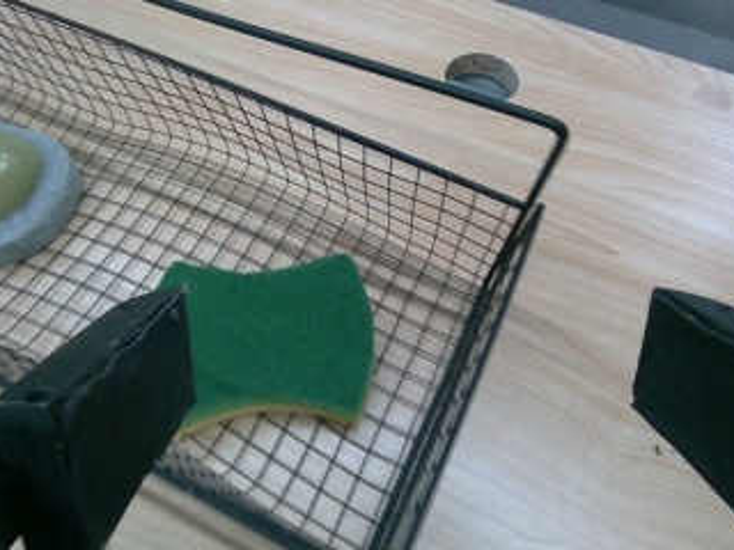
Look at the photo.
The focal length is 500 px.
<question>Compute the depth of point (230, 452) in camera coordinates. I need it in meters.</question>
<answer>0.219 m</answer>
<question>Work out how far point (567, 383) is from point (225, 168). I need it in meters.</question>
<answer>0.220 m</answer>
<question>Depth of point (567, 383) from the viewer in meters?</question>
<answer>0.237 m</answer>
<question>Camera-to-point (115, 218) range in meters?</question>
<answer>0.276 m</answer>
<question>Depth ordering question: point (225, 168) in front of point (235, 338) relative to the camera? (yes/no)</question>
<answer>No</answer>
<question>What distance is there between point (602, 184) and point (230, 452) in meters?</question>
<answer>0.250 m</answer>
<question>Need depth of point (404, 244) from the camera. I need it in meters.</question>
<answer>0.269 m</answer>
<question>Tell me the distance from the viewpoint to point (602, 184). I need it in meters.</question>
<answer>0.293 m</answer>
